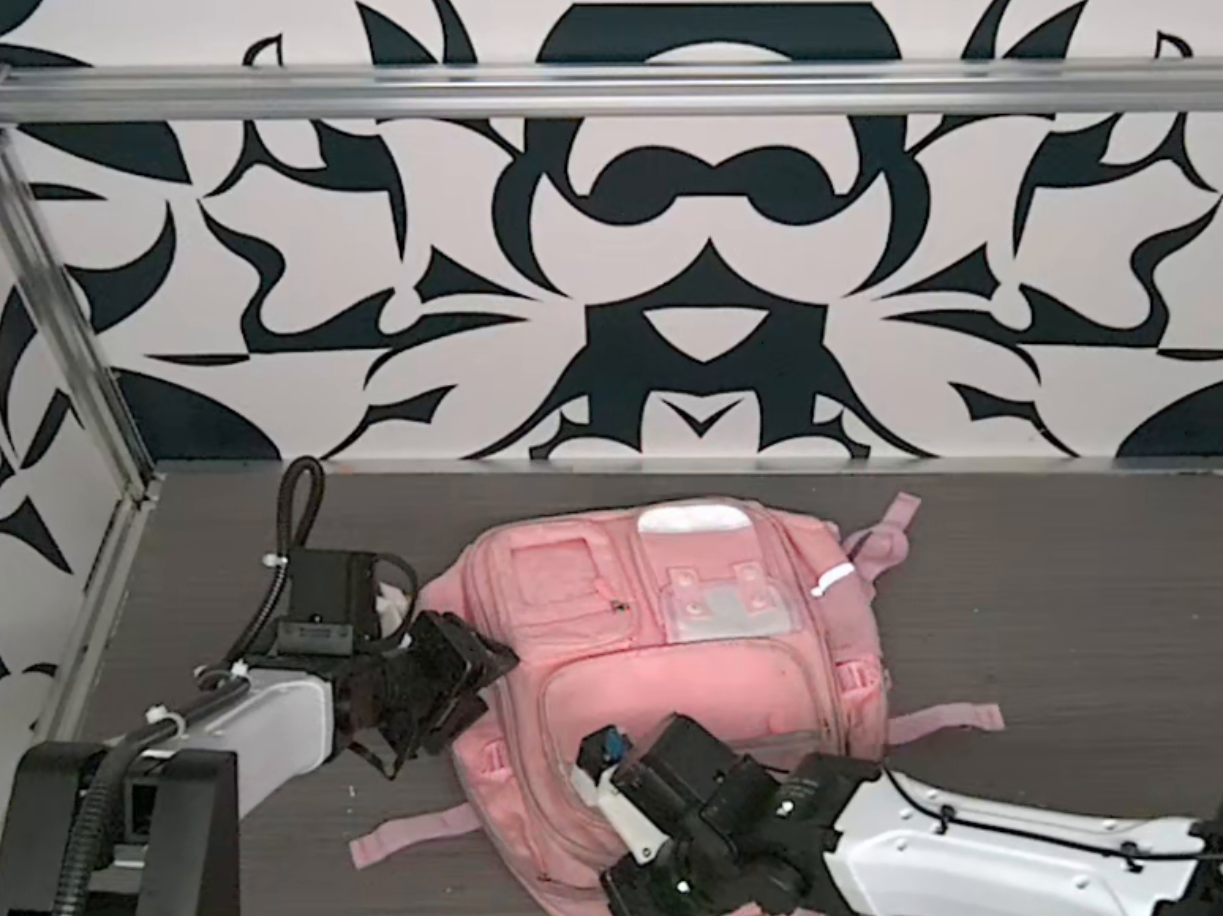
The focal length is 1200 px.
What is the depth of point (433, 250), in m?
1.096
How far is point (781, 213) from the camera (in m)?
1.074
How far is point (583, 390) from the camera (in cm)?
122.9
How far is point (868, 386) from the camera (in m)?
1.218
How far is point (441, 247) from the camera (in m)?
1.095
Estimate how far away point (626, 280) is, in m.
1.114
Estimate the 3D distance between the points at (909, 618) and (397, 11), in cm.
67.9
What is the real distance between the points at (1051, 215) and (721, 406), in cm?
36.1
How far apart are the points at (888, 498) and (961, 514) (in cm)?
8.1
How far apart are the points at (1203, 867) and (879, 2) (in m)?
0.712
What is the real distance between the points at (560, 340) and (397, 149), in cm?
23.5
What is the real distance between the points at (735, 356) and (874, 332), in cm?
13.6
